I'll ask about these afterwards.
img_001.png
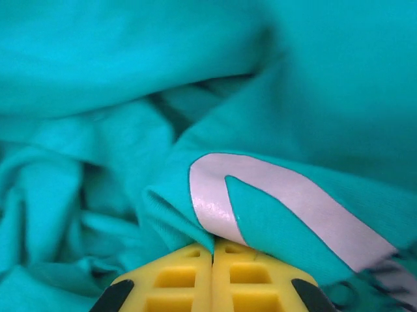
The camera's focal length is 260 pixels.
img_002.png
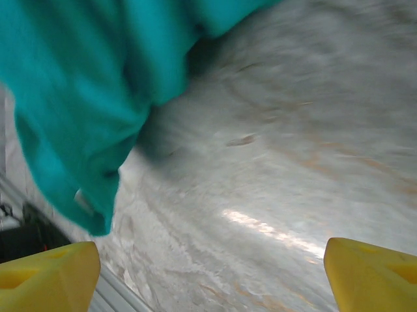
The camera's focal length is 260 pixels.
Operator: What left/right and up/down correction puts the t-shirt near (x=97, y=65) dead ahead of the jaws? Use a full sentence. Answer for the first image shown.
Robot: To center the t-shirt near (x=97, y=65) on the tool axis, the gripper moves 4.7 centimeters to the left and 6.1 centimeters up.
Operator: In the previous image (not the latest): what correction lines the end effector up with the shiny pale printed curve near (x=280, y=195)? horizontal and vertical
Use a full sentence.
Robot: The lateral and vertical move bringing the gripper in line with the shiny pale printed curve near (x=280, y=195) is 1.9 centimeters to the right and 3.1 centimeters up.
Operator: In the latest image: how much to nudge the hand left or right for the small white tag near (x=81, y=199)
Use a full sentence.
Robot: Taken left-right from the claw, the small white tag near (x=81, y=199) is located 9.3 centimeters to the left.
